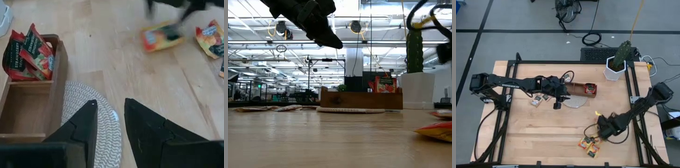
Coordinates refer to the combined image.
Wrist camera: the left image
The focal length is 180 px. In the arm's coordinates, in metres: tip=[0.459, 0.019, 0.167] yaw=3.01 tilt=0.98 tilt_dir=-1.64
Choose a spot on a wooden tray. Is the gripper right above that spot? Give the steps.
Wooden tray: at (0, 119)
Going straight down, the gripper lands at: (112, 155)
Offset right in the picture ~ -0.144 m
Offset up in the picture ~ 0.035 m
Picture right, in the arm's axes = (cos(yaw), sin(yaw)) = (cos(3.01), sin(3.01)) = (-0.991, 0.131)
Picture up, in the arm's axes = (-sin(yaw), cos(yaw)) = (-0.131, -0.991)
Move = offset right * picture right + offset up * picture up = -0.144 * (-0.991, 0.131) + 0.035 * (-0.131, -0.991) = (0.138, -0.054) m
Goal = tip + move = (0.459, 0.019) + (0.138, -0.054) = (0.597, -0.035) m
Distance to move = sqrt(0.138**2 + (-0.054)**2) = 0.148 m
Lined up (within 0.02 m)? 0.148 >= 0.02, so no
